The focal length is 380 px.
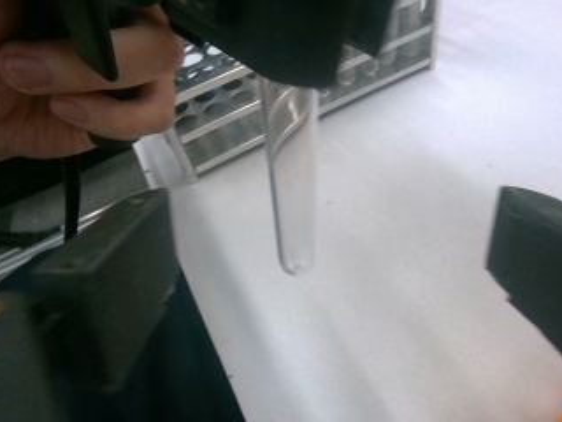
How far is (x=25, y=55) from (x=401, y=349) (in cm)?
19.5

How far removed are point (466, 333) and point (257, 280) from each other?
0.118 meters

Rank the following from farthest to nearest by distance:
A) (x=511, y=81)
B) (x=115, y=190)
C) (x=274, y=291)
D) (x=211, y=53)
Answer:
(x=115, y=190) > (x=511, y=81) > (x=211, y=53) > (x=274, y=291)

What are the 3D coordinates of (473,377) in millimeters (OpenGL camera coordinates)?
(89, -77, -170)

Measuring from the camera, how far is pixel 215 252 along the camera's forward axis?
0.253 m

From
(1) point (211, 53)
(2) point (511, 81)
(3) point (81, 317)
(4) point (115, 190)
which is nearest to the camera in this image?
(3) point (81, 317)

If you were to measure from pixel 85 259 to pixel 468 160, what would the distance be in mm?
256

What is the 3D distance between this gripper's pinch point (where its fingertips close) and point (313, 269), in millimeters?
119

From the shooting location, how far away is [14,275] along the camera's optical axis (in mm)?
322

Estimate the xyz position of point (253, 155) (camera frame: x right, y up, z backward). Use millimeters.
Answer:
(-21, 45, -312)

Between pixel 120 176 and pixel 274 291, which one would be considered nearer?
pixel 274 291

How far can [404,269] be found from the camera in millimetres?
214

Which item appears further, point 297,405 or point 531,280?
point 297,405

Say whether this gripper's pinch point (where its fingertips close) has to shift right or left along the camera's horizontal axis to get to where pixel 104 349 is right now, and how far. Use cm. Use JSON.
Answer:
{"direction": "left", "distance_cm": 4.7}

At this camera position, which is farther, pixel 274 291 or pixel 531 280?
pixel 274 291

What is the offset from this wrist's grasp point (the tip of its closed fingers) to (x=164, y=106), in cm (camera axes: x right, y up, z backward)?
(-6.4, 5.0, -5.0)

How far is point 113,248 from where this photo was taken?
0.073 metres

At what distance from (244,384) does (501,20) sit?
418 mm

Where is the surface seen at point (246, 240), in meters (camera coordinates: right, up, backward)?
(-0.022, -0.019, -0.254)

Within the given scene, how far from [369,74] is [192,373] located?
0.267m

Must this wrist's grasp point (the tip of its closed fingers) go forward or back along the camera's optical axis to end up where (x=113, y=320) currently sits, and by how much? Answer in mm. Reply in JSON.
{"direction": "back", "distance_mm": 40}

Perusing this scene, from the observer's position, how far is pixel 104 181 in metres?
1.361

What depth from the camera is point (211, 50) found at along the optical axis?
286mm

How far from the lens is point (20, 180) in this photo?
125.8 cm

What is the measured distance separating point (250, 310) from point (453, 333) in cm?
10.9

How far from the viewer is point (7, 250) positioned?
1226mm

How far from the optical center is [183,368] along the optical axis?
0.217 m
